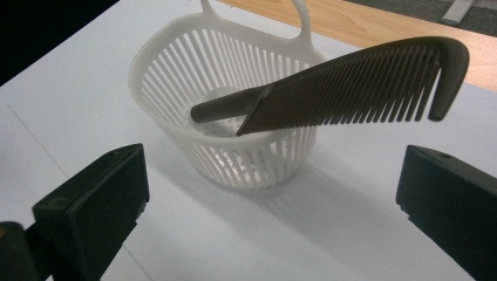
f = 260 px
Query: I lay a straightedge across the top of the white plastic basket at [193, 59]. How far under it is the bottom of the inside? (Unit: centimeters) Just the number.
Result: 9.2
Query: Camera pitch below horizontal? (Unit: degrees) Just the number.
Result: 58
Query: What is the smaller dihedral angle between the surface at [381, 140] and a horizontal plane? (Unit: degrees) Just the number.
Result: 0
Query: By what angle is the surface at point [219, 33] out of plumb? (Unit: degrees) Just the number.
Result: 1
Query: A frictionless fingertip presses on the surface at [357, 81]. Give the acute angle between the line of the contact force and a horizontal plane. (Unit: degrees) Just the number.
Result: 57
